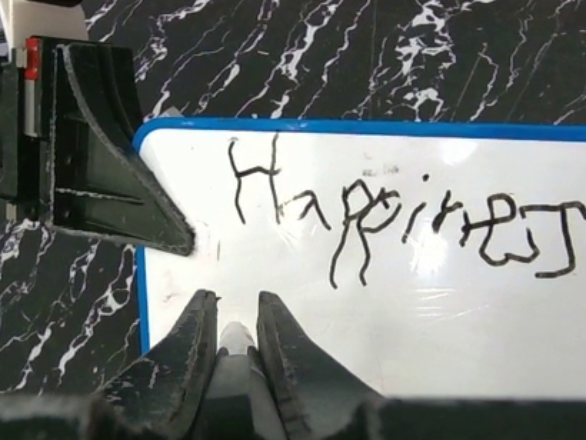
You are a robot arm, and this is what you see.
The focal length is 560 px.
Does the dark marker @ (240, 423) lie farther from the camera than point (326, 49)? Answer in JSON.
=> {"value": false}
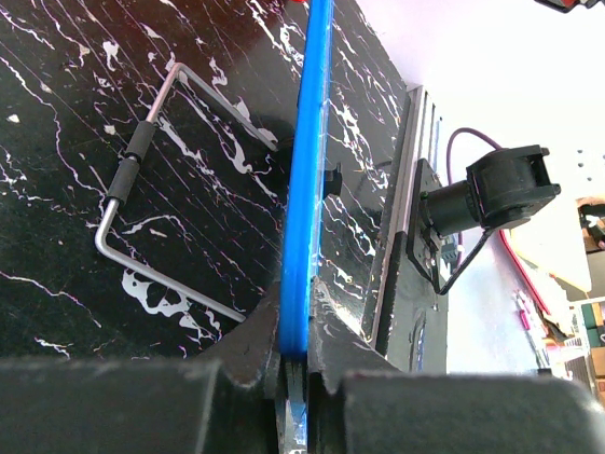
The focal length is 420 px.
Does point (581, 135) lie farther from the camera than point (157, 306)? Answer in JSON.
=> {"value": true}
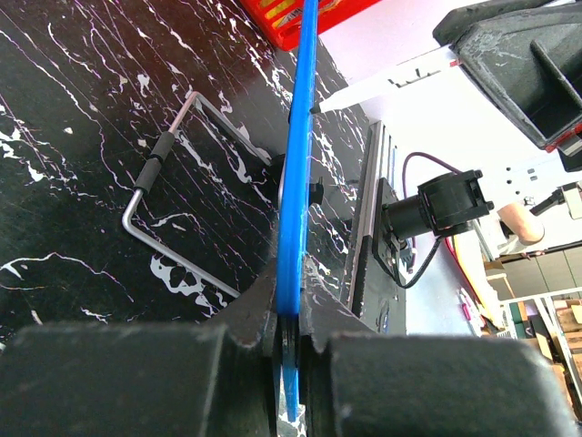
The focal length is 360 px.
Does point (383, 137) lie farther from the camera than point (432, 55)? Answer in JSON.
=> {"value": true}
